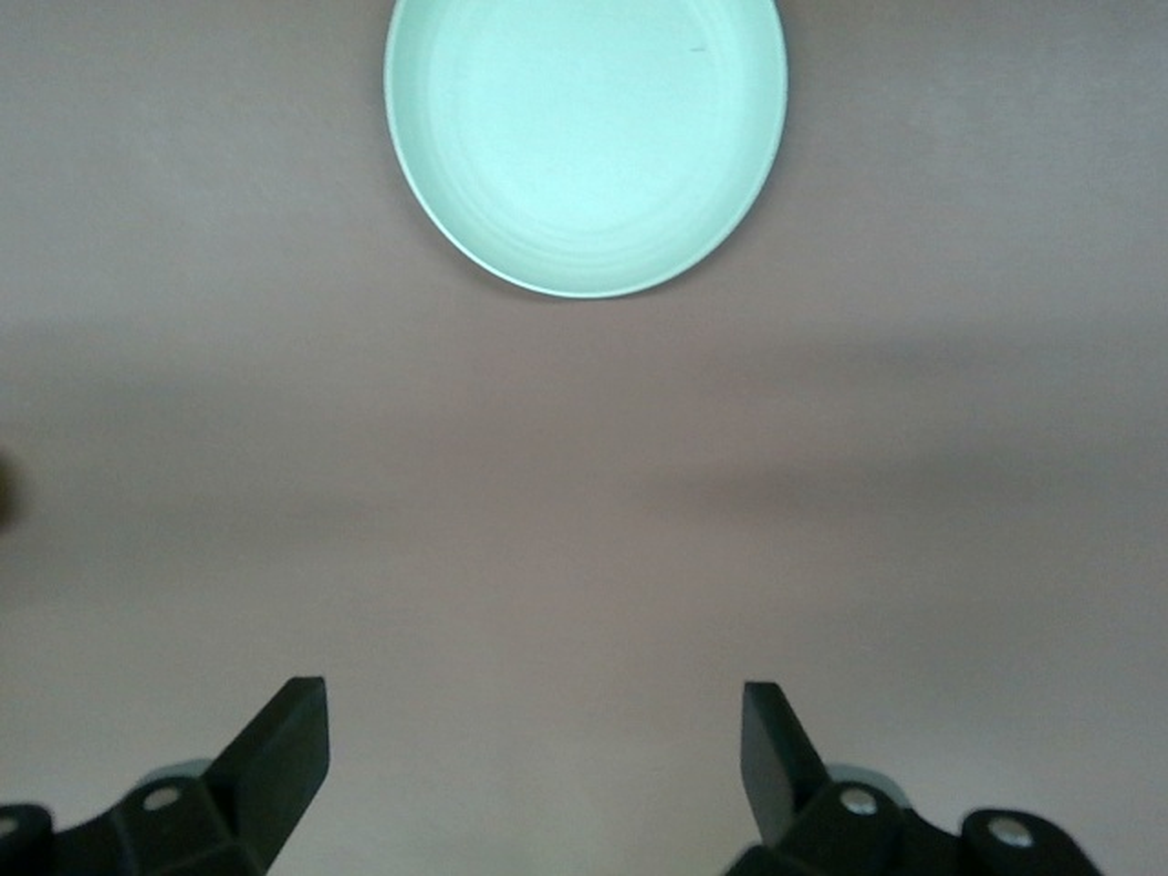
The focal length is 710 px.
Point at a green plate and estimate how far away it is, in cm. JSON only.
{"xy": [586, 145], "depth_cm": 42.3}
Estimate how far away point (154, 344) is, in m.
0.47
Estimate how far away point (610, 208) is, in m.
0.43
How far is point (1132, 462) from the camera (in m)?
0.47
